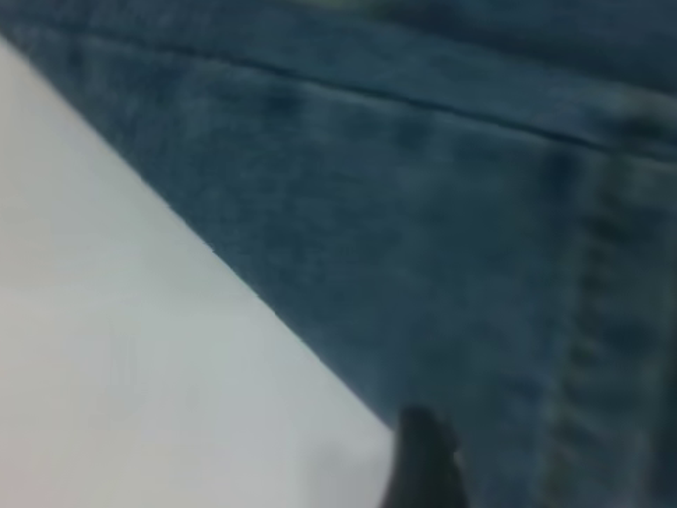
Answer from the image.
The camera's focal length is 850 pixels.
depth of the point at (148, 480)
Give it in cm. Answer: Roughly 20.9 centimeters.
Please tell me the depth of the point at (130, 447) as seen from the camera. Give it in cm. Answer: Roughly 21.0 centimeters.
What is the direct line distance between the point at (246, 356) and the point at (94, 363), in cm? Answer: Roughly 3.9 centimeters.
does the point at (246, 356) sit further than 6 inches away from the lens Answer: Yes.
